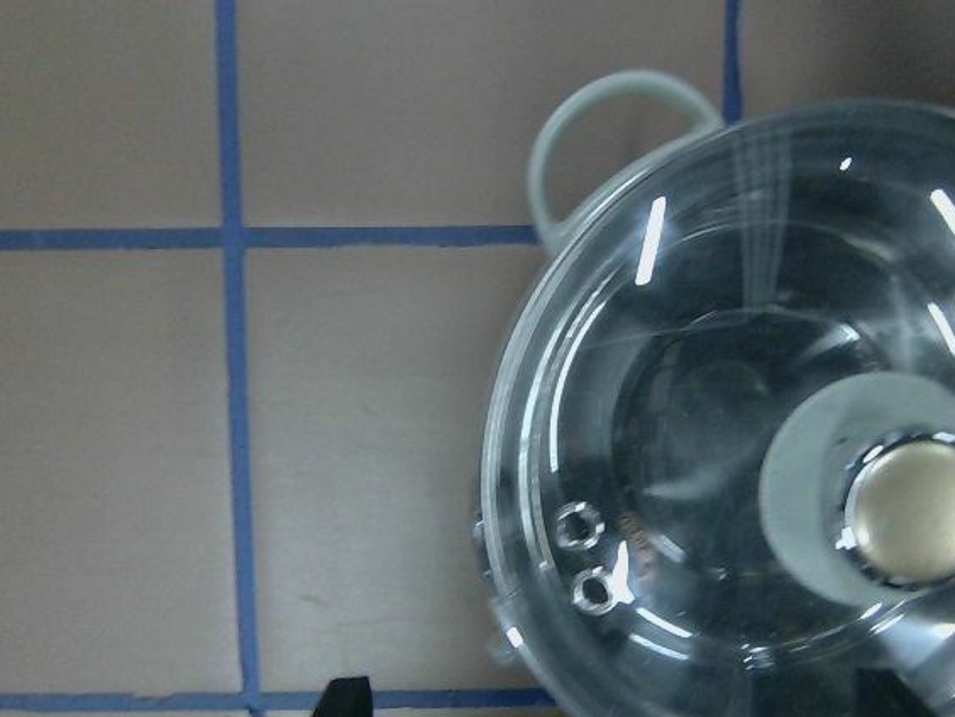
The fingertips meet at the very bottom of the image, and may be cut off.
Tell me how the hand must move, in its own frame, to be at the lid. right 56mm, then up 35mm, then forward 69mm
